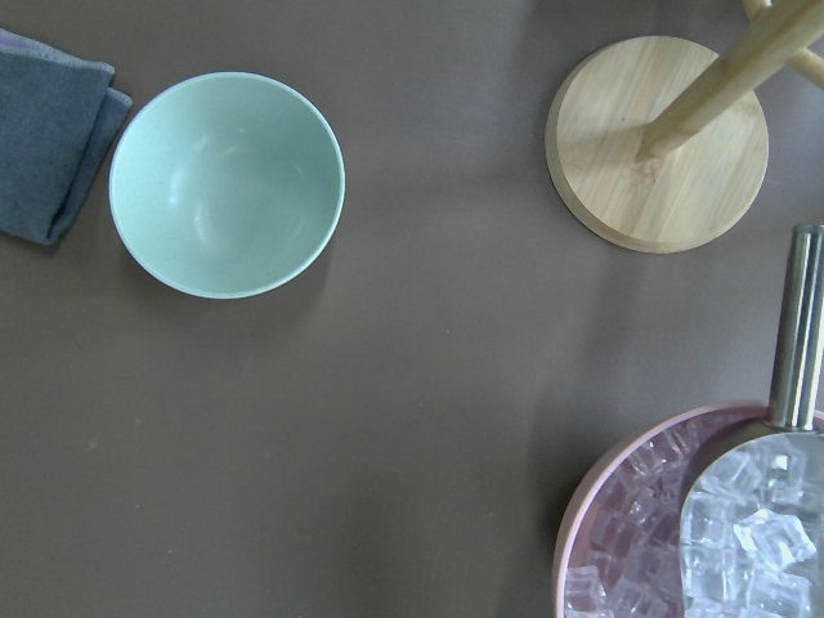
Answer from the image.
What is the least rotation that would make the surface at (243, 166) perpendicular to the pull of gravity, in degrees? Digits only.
12

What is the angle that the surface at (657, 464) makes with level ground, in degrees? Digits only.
55

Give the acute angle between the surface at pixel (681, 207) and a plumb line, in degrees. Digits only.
89

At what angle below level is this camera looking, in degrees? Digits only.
84

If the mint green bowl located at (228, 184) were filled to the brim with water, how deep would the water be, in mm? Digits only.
51

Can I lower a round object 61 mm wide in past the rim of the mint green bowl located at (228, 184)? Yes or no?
Yes.

